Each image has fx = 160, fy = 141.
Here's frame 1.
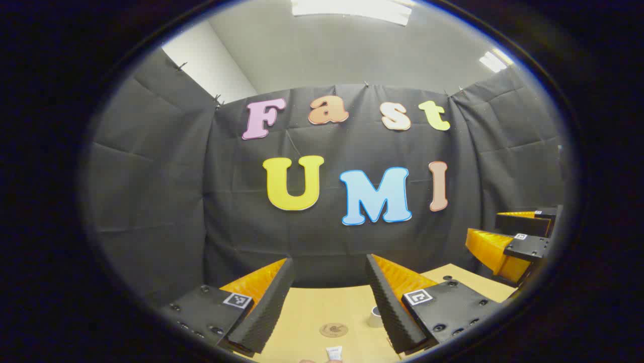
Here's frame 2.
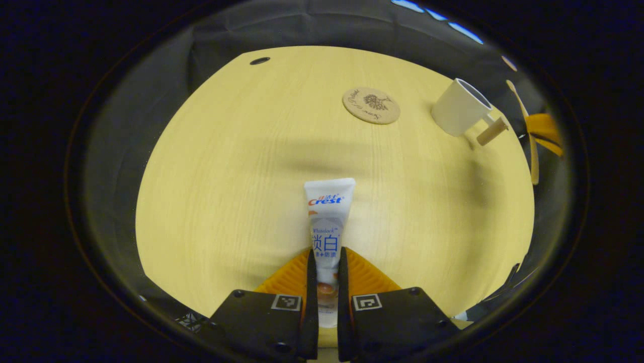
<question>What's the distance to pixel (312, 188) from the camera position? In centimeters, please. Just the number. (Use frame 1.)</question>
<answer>77.4</answer>
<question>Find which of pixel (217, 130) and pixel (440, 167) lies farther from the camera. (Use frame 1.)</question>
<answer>pixel (217, 130)</answer>
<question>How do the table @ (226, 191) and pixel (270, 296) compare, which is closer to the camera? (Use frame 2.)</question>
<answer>pixel (270, 296)</answer>
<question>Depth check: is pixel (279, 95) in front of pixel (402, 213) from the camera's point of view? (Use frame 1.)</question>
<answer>no</answer>
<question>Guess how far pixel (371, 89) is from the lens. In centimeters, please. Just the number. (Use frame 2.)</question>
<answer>22.3</answer>
